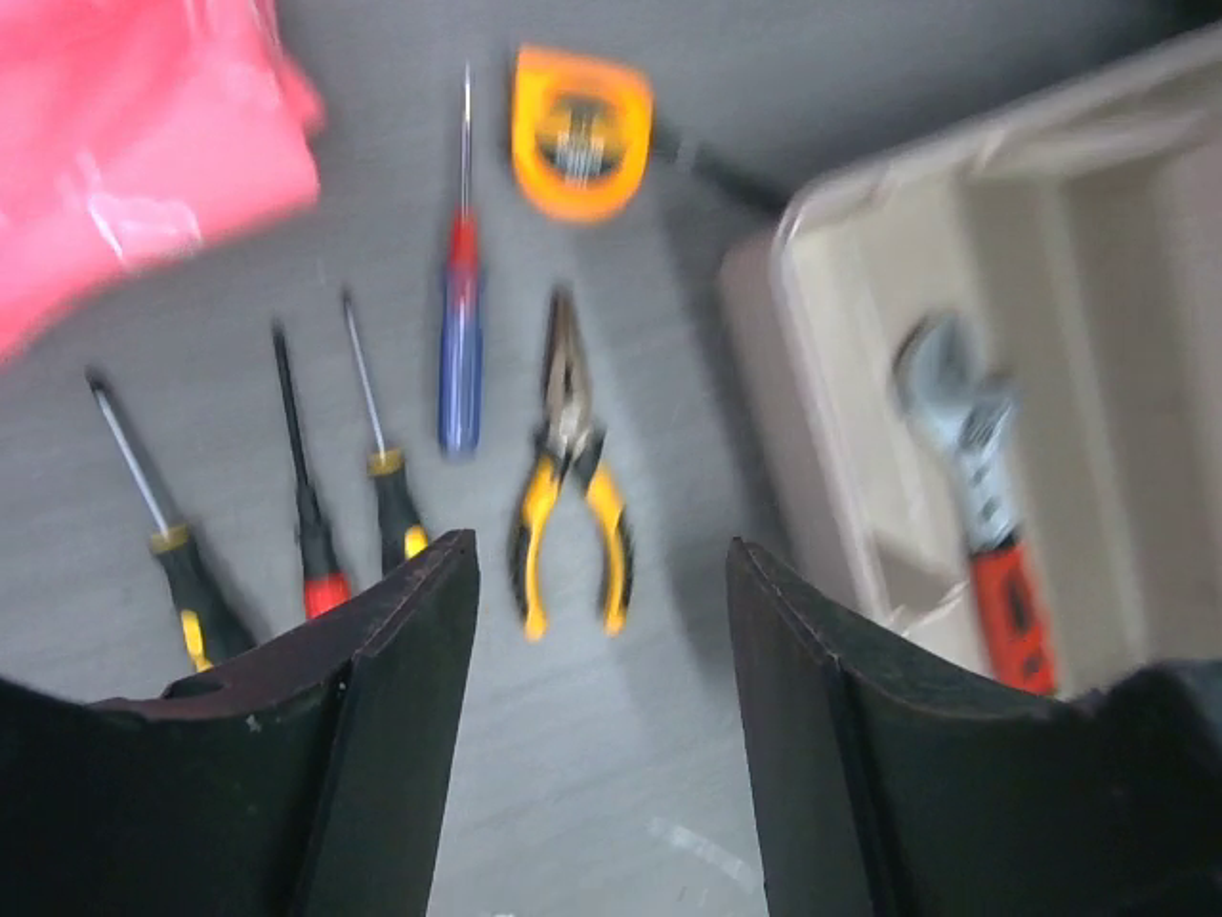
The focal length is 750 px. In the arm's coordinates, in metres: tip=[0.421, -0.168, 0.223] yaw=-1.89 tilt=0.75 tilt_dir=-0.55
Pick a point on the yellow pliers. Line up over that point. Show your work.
Yellow pliers: pixel (566, 447)
Going straight down, the gripper lands at: (513, 430)
Offset right in the picture ≈ 0.023 m
Offset up in the picture ≈ -0.007 m
Picture right, in the arm's axes = (cos(yaw), sin(yaw)) = (cos(-1.89), sin(-1.89)) = (-0.314, -0.949)
Picture up, in the arm's axes = (-sin(yaw), cos(yaw)) = (0.949, -0.314)
Move = offset right * picture right + offset up * picture up = 0.023 * (-0.314, -0.949) + (-0.007) * (0.949, -0.314) = (-0.014, -0.020) m
Target = tip + move = (0.421, -0.168) + (-0.014, -0.020) = (0.407, -0.188) m
Length of the move = sqrt((-0.014)^2 + (-0.020)^2) = 0.024 m
Lined up already (within 0.02 m)? 0.024 >= 0.02, so no
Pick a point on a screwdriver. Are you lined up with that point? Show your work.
Screwdriver: pixel (214, 631)
Going straight down, the gripper lands at: (513, 430)
Offset right in the picture ≈ -0.130 m
Offset up in the picture ≈ -0.083 m
Picture right, in the arm's axes = (cos(yaw), sin(yaw)) = (cos(-1.89), sin(-1.89)) = (-0.314, -0.949)
Picture up, in the arm's axes = (-sin(yaw), cos(yaw)) = (0.949, -0.314)
Move = offset right * picture right + offset up * picture up = -0.130 * (-0.314, -0.949) + (-0.083) * (0.949, -0.314) = (-0.038, 0.149) m
Target = tip + move = (0.421, -0.168) + (-0.038, 0.149) = (0.383, -0.019) m
Length of the move = sqrt((-0.038)^2 + 0.149^2) = 0.154 m
Lined up (within 0.02 m)? 0.154 >= 0.02, so no
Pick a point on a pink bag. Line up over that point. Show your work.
Pink bag: pixel (159, 119)
Going straight down, the gripper lands at: (513, 430)
Offset right in the picture ≈ -0.127 m
Offset up in the picture ≈ 0.116 m
Picture right, in the arm's axes = (cos(yaw), sin(yaw)) = (cos(-1.89), sin(-1.89)) = (-0.314, -0.949)
Picture up, in the arm's axes = (-sin(yaw), cos(yaw)) = (0.949, -0.314)
Move = offset right * picture right + offset up * picture up = -0.127 * (-0.314, -0.949) + 0.116 * (0.949, -0.314) = (0.150, 0.084) m
Target = tip + move = (0.421, -0.168) + (0.150, 0.084) = (0.571, -0.084) m
Length of the move = sqrt(0.150^2 + 0.084^2) = 0.172 m
Lined up already (within 0.02 m)? 0.172 >= 0.02, so no
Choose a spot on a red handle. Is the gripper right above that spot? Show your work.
Red handle: pixel (1007, 602)
Going straight down, the gripper lands at: (513, 430)
Offset right in the picture ≈ 0.263 m
Offset up in the picture ≈ -0.095 m
Picture right, in the arm's axes = (cos(yaw), sin(yaw)) = (cos(-1.89), sin(-1.89)) = (-0.314, -0.949)
Picture up, in the arm's axes = (-sin(yaw), cos(yaw)) = (0.949, -0.314)
Move = offset right * picture right + offset up * picture up = 0.263 * (-0.314, -0.949) + (-0.095) * (0.949, -0.314) = (-0.173, -0.220) m
Target = tip + move = (0.421, -0.168) + (-0.173, -0.220) = (0.248, -0.388) m
Length of the move = sqrt((-0.173)^2 + (-0.220)^2) = 0.280 m
Lined up (within 0.02 m)? 0.280 >= 0.02, so no
